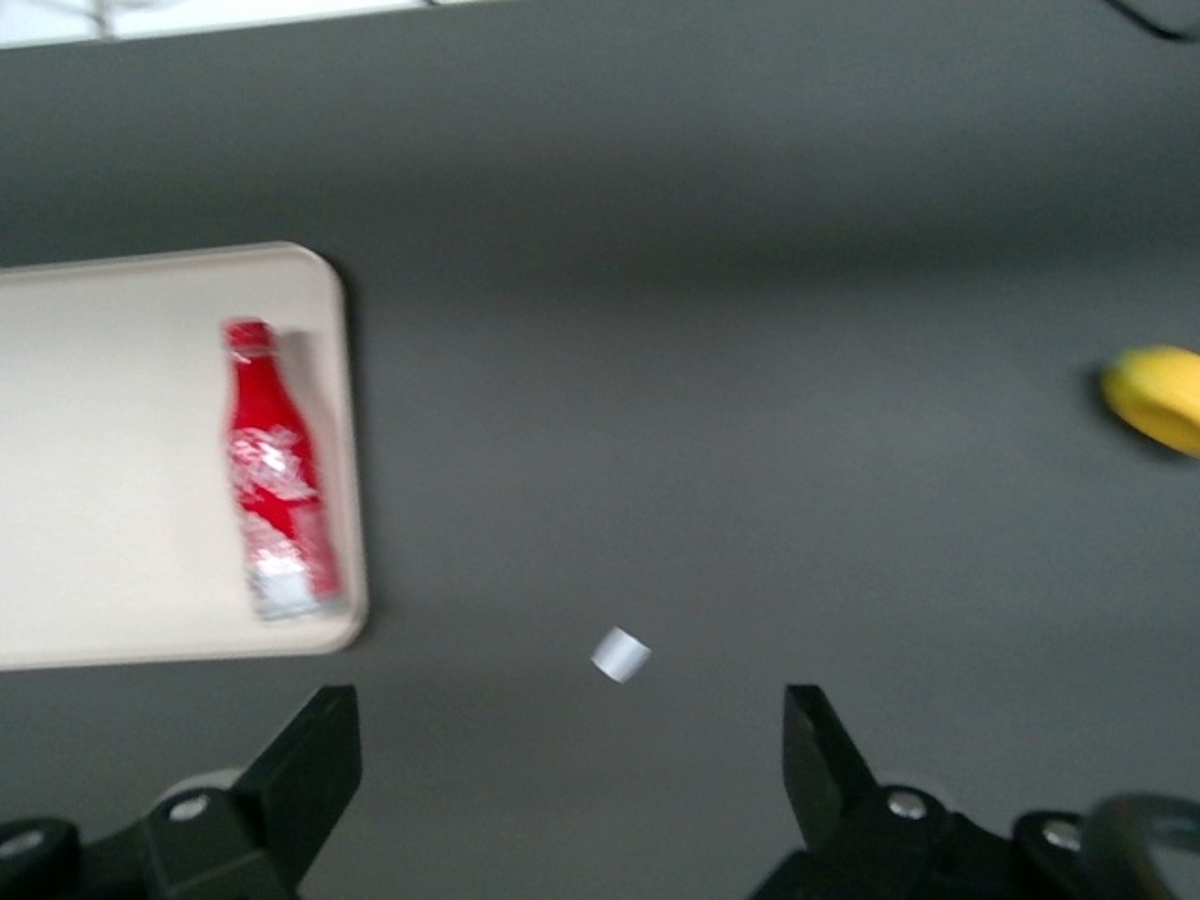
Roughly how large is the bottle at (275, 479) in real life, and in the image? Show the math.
True size ≈ 19.4 cm
Edge pixels: (248, 319), (299, 614)
Size in pixels = √((299 − 248)² + (614 − 319)²) = 299 px
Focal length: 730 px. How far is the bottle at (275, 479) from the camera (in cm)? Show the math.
Depth = focal length × true size / size in pixels = 730 × 19.4 / 299 = 47.4 cm
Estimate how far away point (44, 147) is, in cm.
49.4
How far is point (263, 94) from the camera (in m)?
0.487
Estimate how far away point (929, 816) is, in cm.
9.3
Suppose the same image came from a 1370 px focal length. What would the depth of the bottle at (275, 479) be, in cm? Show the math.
Depth = focal length × true size / size in pixels = 1370 × 19.4 / 299 = 88.9 cm
